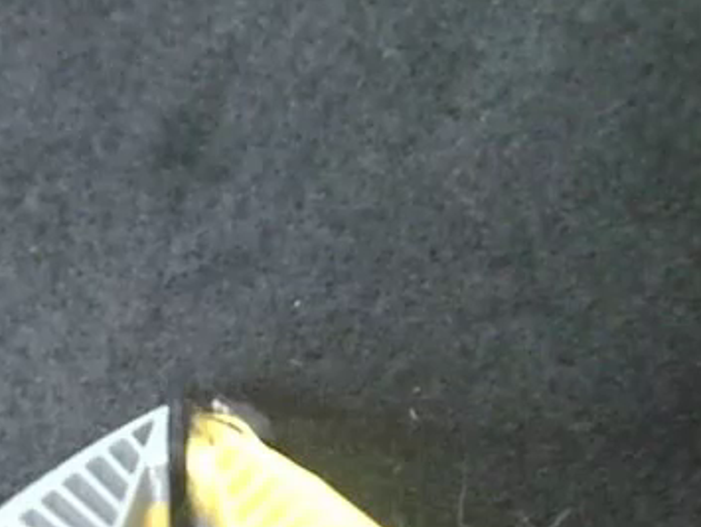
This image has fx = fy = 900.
Give me the range from the camera to the spot at (x=316, y=486). Tell me briefly. Roughly 10.4 centimetres from the viewpoint.
Is the spot at (x=295, y=4) more than 18 centimetres from where the picture was taken? Reply YES or NO. NO
how far away is the spot at (x=342, y=227) from the camera in this shot
Tell me briefly. 12.1 centimetres, roughly.
How far is the spot at (x=170, y=75) from where the picture was taken? Tell me briefly. About 11.7 centimetres.
What's the z-distance of the spot at (x=668, y=334) from the camera? Tell me briefly. Roughly 12.7 centimetres from the viewpoint.
